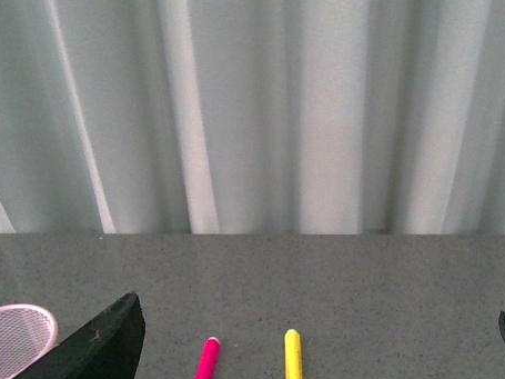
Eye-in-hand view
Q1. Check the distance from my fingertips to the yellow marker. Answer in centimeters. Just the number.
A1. 34.7

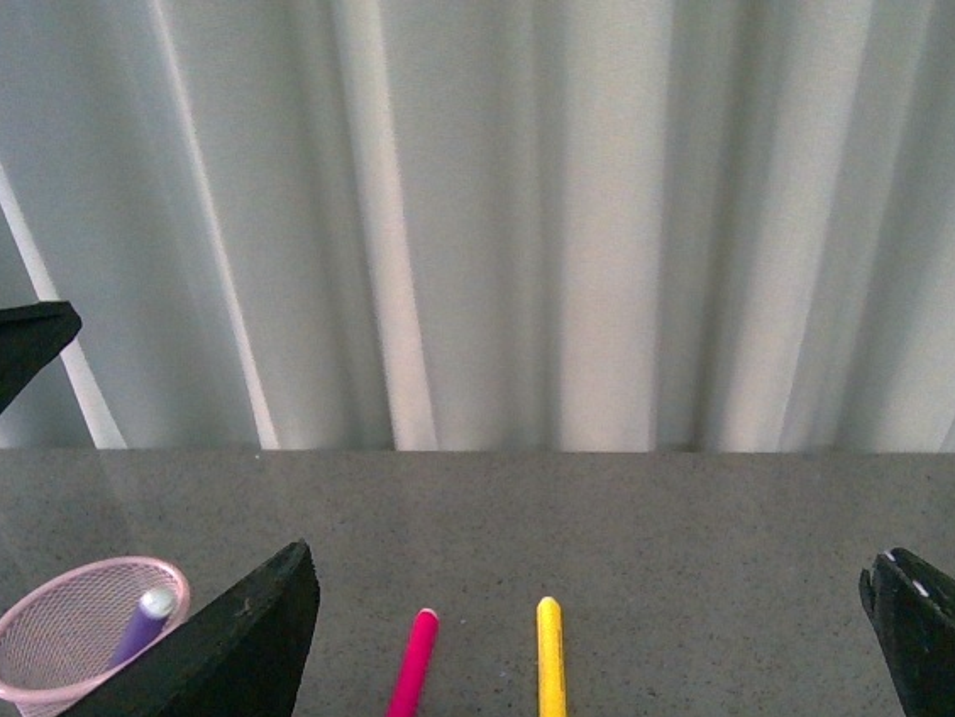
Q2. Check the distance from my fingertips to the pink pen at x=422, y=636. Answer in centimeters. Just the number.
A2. 37.0

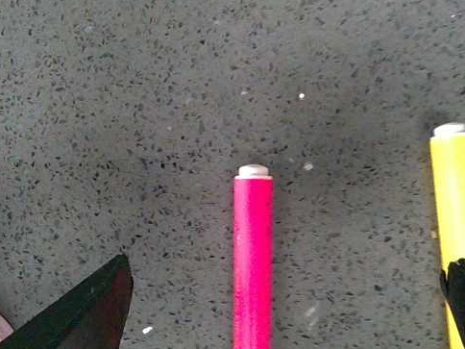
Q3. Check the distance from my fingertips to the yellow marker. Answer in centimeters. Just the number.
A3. 9.1

